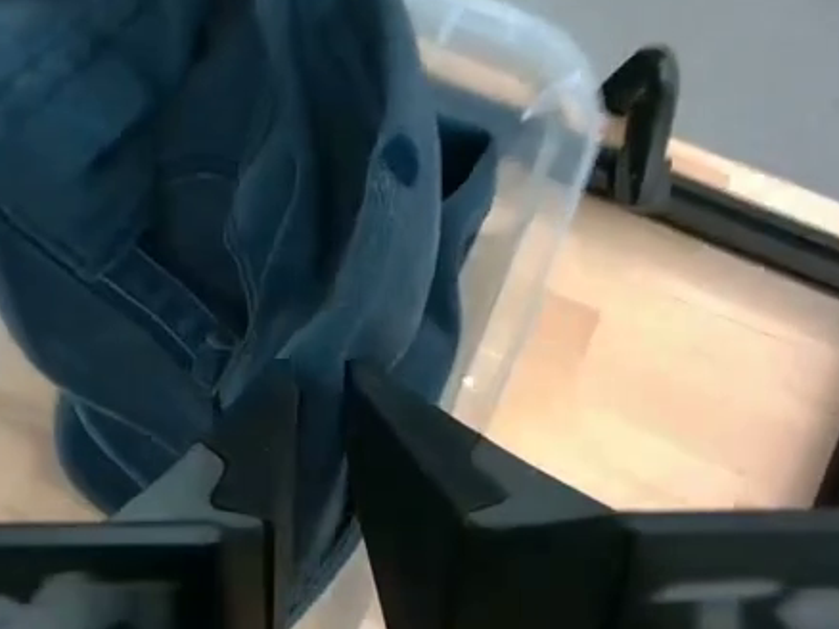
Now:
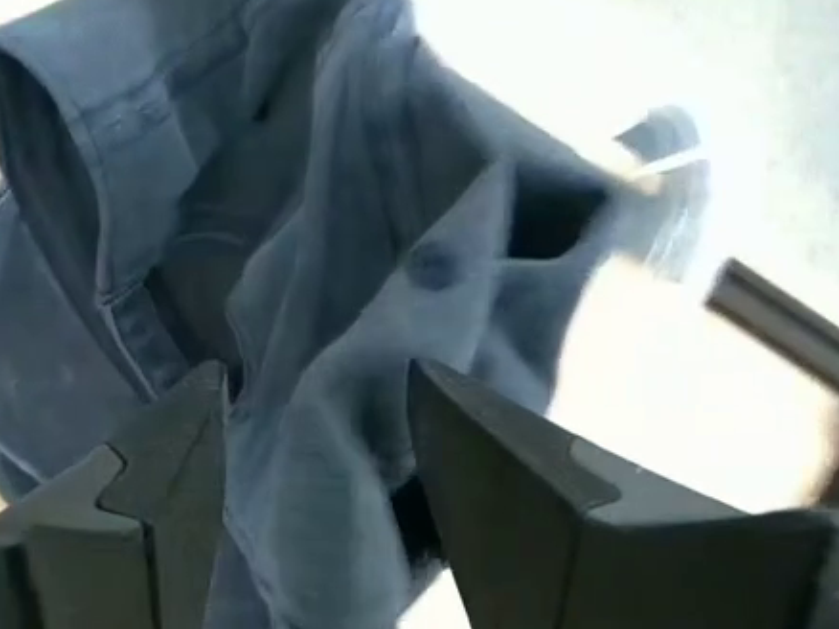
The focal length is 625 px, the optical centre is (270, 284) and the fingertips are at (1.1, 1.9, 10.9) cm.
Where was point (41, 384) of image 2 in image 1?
[87, 346]
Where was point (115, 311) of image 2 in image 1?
[114, 276]
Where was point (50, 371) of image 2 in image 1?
[90, 336]
